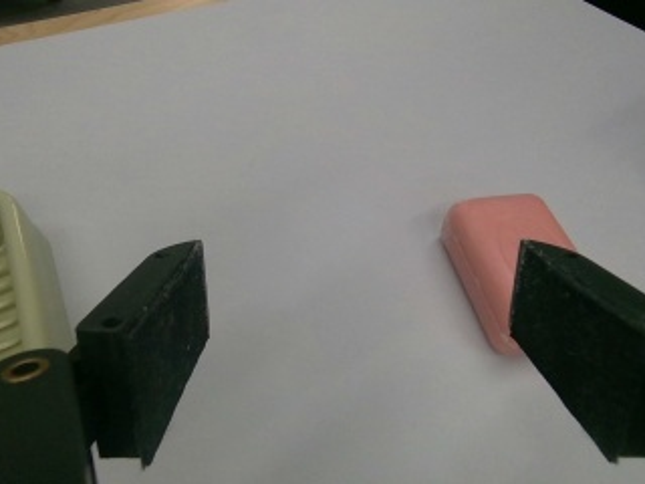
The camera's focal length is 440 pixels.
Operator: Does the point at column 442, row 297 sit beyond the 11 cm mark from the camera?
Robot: yes
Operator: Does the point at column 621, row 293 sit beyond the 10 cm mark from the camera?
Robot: no
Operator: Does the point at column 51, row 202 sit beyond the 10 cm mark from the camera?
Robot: yes
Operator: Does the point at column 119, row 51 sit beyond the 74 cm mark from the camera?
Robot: no
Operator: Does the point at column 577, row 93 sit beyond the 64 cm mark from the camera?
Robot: no
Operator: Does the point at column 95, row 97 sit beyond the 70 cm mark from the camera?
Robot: no
